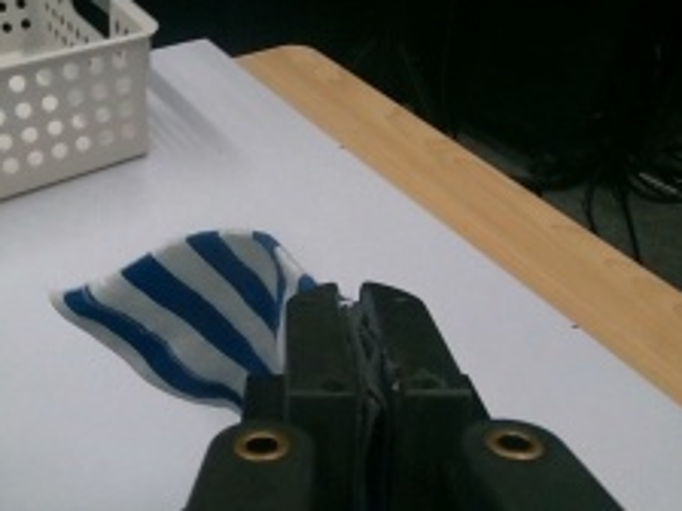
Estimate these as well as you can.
| range delta the spot at (89, 59) minus the spot at (433, 509) | 11.3in |
| the spot at (516, 314) distance from viewpoint | 13.9in |
| the spot at (25, 123) range from camera | 14.3in |
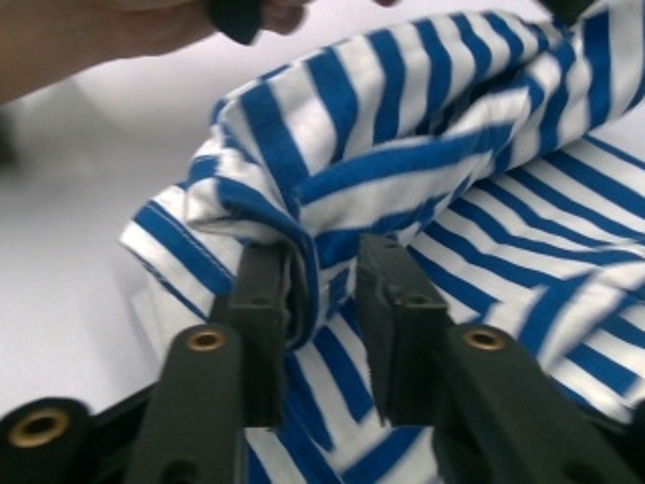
| range delta the spot at (321, 67) minus the spot at (458, 442) | 2.5in |
| the spot at (498, 309) distance from viewpoint | 6.7in |
| the spot at (240, 382) range from camera | 2.4in |
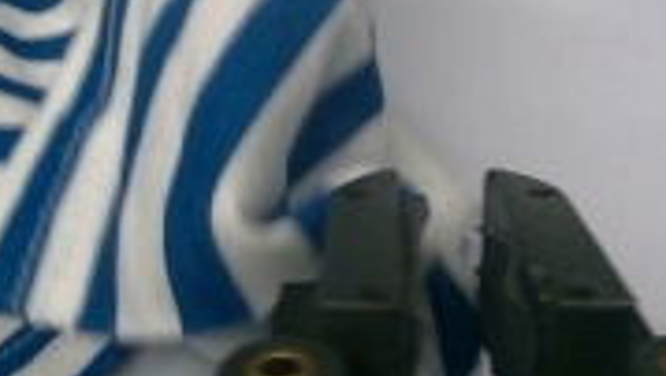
| range delta the spot at (154, 217) minus the spot at (586, 366) | 1.5in |
| the spot at (563, 243) distance from viewpoint | 3.4in |
| the spot at (381, 359) range from camera | 3.0in |
